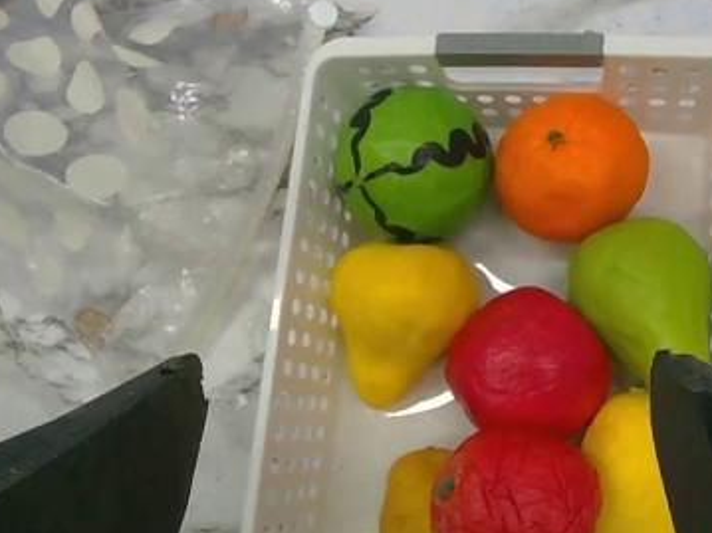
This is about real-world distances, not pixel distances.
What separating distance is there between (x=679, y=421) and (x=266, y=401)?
257 mm

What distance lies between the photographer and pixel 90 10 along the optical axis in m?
0.433

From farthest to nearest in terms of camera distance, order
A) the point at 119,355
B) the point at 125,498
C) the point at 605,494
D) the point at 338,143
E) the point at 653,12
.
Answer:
the point at 119,355, the point at 653,12, the point at 338,143, the point at 605,494, the point at 125,498

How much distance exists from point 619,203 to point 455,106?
93mm

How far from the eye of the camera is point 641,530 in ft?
1.040

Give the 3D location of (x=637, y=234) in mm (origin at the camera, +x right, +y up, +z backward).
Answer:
(128, 14, -339)

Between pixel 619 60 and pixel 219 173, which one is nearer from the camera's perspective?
pixel 619 60

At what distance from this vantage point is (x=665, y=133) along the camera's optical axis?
0.396m

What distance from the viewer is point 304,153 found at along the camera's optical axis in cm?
38.3

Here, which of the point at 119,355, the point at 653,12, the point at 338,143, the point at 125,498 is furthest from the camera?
the point at 119,355

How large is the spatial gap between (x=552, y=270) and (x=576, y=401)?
0.314 feet

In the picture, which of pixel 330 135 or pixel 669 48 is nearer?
pixel 669 48

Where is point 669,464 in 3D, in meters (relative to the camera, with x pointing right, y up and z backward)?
(0.056, -0.035, -0.132)

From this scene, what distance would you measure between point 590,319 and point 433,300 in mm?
74

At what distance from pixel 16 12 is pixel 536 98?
301 millimetres

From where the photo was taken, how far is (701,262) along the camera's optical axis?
1.094 ft

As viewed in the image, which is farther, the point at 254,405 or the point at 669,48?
the point at 254,405

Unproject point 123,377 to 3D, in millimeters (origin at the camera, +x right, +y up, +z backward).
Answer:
(-136, -66, -483)

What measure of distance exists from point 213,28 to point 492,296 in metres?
0.257

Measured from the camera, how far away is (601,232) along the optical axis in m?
0.352

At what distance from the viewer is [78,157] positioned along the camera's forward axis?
427mm

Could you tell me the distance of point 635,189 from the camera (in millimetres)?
354

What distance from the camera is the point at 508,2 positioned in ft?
1.498
